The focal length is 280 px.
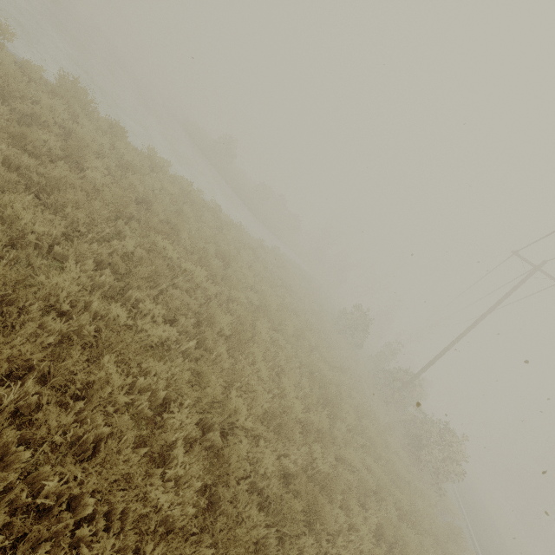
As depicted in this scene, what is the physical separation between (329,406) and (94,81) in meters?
16.7

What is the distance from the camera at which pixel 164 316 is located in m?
5.48

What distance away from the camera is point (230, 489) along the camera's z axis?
3.97 metres

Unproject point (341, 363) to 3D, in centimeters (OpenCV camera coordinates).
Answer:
(318, 430, 1384)

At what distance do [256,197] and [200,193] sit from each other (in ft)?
63.0

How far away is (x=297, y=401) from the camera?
663 centimetres

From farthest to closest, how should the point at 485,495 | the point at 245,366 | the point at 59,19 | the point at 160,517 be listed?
1. the point at 485,495
2. the point at 59,19
3. the point at 245,366
4. the point at 160,517

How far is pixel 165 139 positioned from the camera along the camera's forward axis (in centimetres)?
1673

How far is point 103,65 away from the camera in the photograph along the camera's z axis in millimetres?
15570

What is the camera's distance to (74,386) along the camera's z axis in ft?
9.78

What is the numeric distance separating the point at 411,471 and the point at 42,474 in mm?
14260

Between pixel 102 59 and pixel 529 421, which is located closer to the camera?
pixel 102 59

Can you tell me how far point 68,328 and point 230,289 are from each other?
17.2ft

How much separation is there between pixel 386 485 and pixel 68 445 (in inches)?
329

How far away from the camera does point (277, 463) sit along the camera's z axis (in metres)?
4.96

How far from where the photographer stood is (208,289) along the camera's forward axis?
23.8ft

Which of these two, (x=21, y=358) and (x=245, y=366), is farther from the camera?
(x=245, y=366)

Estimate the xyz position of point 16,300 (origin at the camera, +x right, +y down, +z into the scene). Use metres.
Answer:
(-3.05, 0.27, 3.25)

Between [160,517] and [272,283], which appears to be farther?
[272,283]

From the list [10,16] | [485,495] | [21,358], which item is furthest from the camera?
[485,495]

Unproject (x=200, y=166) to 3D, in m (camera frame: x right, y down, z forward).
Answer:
(-5.60, -8.07, 20.27)

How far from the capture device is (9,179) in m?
4.27
